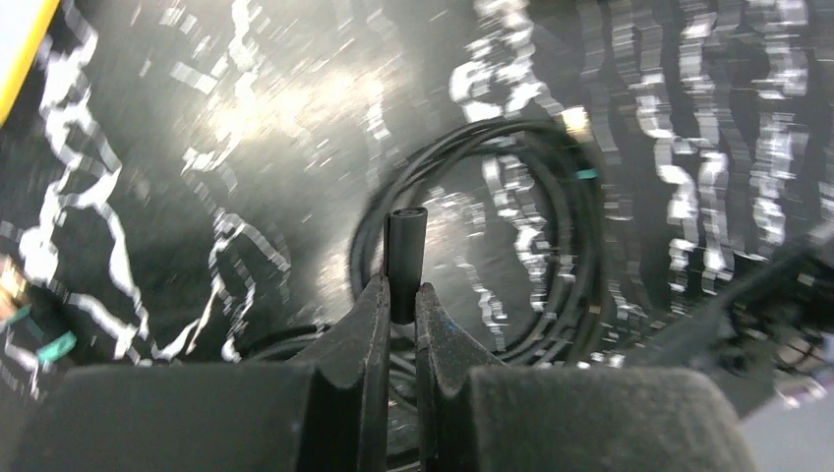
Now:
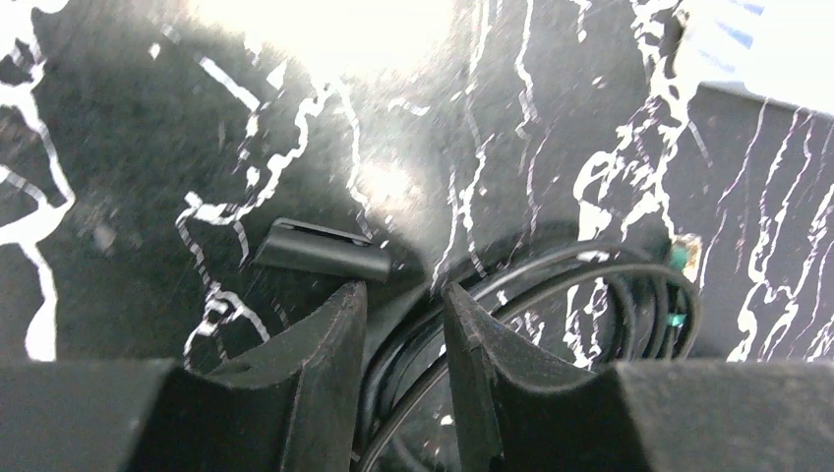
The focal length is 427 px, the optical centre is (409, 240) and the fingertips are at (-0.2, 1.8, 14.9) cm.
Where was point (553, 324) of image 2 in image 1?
[488, 203]
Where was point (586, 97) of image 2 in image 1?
[437, 28]
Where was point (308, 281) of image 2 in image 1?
[282, 197]
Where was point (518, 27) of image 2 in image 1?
out of view
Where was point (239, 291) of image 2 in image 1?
[238, 211]
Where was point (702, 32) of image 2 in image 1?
out of view
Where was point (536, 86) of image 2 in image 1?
[399, 27]
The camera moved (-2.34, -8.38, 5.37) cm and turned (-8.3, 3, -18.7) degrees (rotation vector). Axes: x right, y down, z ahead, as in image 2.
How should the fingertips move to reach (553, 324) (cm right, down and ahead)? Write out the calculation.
Match in image 1: (488, 203)
Lens distortion: small
Corrected for the turn = (488, 203) rotated by (8.3, -3, 18.7) degrees = (485, 165)
Parallax in y = 165 − 324 = -159 px
Pixels from centre = 165 − 240 = -75 px
Depth = (focal length × move down − pixels from centre × move ahead) / parallax = (427 × (-8.38) − (-75) × 5.37) / (-159) = (-3578.26 − (-402.75)) / (-159) = -3175.51 / (-159) = 20.0 cm
Right of the camera = (x − centre x) × depth / focal length = (553 − 409) × 20.0 / 427 = 6.7 cm
Down from the camera = (y − centre y) × depth / focal length = (324 − 240) × 20.0 / 427 = 3.9 cm
From the fingertips = (right, down, depth) − fingertips = (6.7, 3.9, 20.0) − (-0.2, 1.8, 14.9) = (6.9, 2.1, 5.1) cm
Between the fingers? no
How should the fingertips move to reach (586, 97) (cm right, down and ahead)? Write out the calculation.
Match in image 1: (437, 28)
Lens distortion: small
Corrected for the turn = (437, 28) rotated by (8.3, -3, 18.7) degrees = (499, -34)
Parallax in y = -34 − 97 = -131 px
Pixels from centre = -34 − 240 = -274 px
Depth = (focal length × move down − pixels from centre × move ahead) / parallax = (427 × (-8.38) − (-274) × 5.37) / (-131) = (-3578.26 − (-1471.38)) / (-131) = -2106.88 / (-131) = 16.1 cm
Right of the camera = (x − centre x) × depth / focal length = (586 − 409) × 16.1 / 427 = 6.7 cm
Down from the camera = (y − centre y) × depth / focal length = (97 − 240) × 16.1 / 427 = -5.4 cm
From the fingertips = (right, down, depth) − fingertips = (6.7, -5.4, 16.1) − (-0.2, 1.8, 14.9) = (6.9, -7.2, 1.2) cm
Between the fingers? no
